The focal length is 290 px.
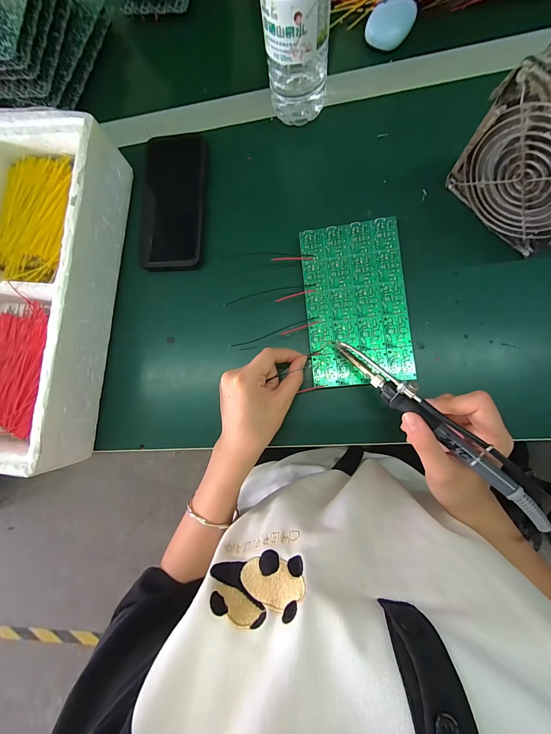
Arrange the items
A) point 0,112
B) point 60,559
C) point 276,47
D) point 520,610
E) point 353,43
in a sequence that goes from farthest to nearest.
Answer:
point 60,559 → point 353,43 → point 0,112 → point 276,47 → point 520,610

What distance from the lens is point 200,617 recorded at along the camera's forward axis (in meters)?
0.186

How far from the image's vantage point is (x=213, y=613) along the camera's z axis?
7.32 inches

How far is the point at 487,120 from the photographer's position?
0.823 ft

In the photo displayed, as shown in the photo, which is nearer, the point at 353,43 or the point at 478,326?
the point at 478,326

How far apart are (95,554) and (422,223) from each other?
1.498 metres

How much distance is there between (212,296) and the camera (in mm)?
342

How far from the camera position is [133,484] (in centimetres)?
115.1

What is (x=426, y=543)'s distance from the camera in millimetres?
225

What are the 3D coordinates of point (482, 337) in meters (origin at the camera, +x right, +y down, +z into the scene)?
(0.214, -0.030, 0.312)

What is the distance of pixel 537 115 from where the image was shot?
22.5 cm

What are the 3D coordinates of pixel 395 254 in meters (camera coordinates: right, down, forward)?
(0.126, -0.119, 0.315)

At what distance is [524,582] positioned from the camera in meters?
0.207

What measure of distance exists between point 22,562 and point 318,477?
152.5 cm

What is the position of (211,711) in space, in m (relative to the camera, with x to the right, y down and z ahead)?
(-0.034, 0.180, 0.148)

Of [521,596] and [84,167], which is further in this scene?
[84,167]

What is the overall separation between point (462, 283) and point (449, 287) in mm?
14

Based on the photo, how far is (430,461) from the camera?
242mm

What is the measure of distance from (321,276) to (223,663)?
323mm

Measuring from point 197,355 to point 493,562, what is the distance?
1.052ft

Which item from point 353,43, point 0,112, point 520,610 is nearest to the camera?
point 520,610

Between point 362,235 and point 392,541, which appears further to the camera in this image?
point 362,235

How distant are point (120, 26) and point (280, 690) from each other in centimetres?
75.0
